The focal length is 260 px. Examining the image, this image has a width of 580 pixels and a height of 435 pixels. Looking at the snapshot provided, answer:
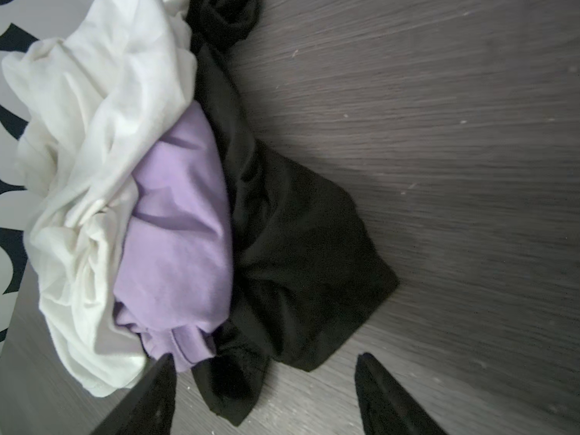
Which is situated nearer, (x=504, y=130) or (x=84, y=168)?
(x=504, y=130)

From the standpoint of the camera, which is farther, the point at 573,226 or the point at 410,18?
the point at 410,18

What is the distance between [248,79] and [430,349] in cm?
22.7

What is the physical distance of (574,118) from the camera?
12.9 cm

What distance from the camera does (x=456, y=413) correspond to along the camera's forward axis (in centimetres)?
12.5

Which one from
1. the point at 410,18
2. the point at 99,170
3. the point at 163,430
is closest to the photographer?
the point at 163,430

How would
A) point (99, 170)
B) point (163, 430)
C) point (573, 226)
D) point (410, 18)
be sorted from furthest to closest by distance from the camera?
1. point (410, 18)
2. point (99, 170)
3. point (573, 226)
4. point (163, 430)

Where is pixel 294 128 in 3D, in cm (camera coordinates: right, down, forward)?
(0.3, -6.3, 19.7)

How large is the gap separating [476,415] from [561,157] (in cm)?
11.5

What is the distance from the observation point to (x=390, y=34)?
17.7cm

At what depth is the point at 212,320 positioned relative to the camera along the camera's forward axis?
0.143m

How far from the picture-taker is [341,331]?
149 millimetres

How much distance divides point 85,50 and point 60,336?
0.718ft

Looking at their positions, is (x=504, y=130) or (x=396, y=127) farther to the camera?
(x=396, y=127)

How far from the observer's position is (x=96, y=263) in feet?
0.470

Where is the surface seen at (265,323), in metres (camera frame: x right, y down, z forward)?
(-0.016, 0.061, 0.158)

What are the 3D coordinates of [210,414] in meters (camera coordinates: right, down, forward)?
(-0.059, 0.135, 0.183)

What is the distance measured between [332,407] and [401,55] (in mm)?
204

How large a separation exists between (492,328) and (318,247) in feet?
0.279

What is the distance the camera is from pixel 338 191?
147mm

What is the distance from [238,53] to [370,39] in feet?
0.402

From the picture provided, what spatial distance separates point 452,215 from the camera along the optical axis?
0.141 metres

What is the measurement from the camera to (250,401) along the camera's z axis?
6.18 inches
